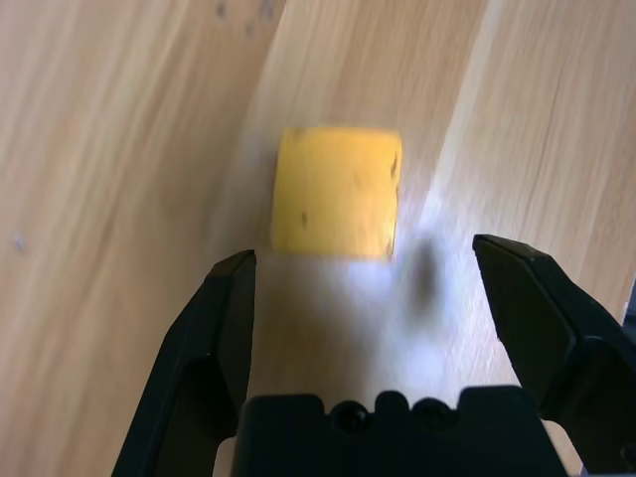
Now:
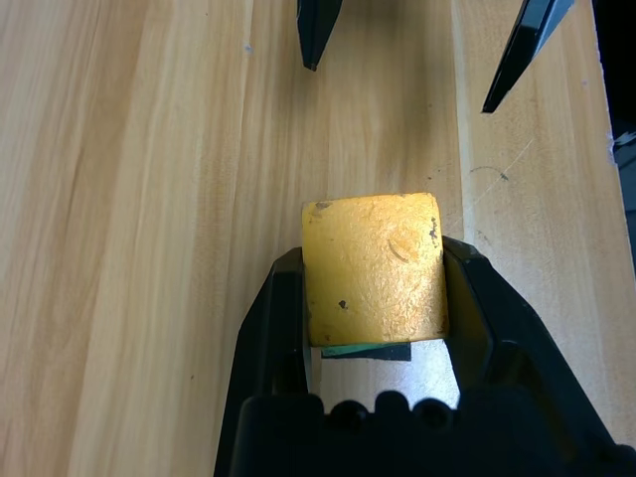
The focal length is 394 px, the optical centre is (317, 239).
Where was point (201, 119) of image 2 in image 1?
out of view
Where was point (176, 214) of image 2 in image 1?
out of view
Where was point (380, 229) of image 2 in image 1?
moved
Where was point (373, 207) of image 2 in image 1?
moved
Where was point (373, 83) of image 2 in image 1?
out of view
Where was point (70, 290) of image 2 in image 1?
out of view
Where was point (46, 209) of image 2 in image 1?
out of view
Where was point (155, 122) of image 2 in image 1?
out of view
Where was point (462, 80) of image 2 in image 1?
out of view
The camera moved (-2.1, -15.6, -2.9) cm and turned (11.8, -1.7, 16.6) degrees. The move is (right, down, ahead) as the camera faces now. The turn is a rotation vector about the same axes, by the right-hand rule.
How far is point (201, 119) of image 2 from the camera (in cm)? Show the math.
In image 1: out of view, so can't triangulate
Depth by eye ~ 25.2 cm
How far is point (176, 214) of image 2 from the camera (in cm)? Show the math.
In image 1: out of view, so can't triangulate
Depth by eye ~ 23.9 cm
